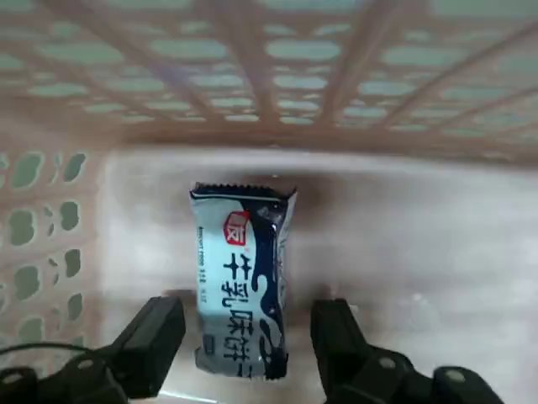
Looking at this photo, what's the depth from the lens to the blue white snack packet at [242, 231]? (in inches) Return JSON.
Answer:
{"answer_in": 5.6}
